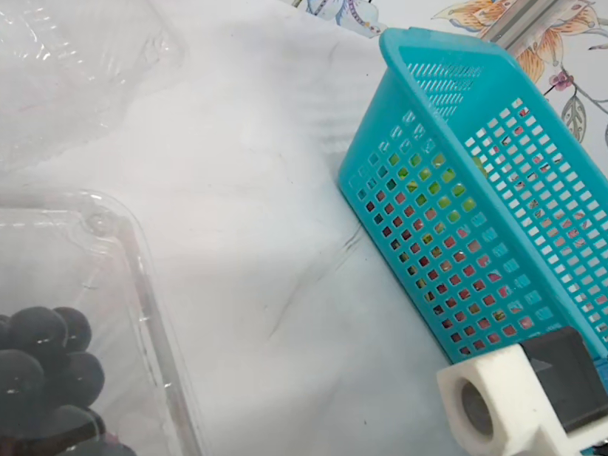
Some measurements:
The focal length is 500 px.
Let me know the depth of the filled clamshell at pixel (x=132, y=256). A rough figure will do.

25 centimeters

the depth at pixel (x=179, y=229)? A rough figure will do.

27 centimeters

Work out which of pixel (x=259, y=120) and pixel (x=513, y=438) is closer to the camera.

pixel (x=513, y=438)

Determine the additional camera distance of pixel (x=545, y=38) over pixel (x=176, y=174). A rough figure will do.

38 centimeters

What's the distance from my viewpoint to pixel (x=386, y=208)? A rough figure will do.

35 centimeters

